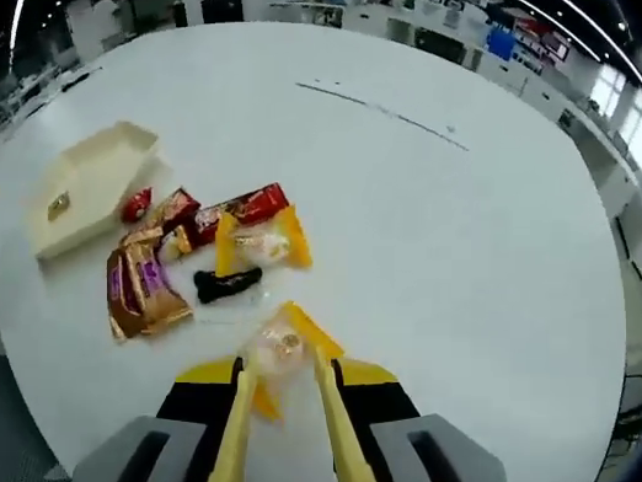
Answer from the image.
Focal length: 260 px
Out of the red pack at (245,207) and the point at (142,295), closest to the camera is the point at (142,295).
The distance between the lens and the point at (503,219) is 25.1 cm.
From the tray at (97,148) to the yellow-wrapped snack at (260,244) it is 31.3 cm.
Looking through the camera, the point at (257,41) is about 57.4 cm away.
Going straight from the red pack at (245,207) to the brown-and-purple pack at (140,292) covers 10.9 cm.
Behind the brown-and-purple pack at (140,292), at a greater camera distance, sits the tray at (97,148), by 10.3 cm.
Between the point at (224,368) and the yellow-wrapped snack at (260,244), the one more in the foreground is the point at (224,368).
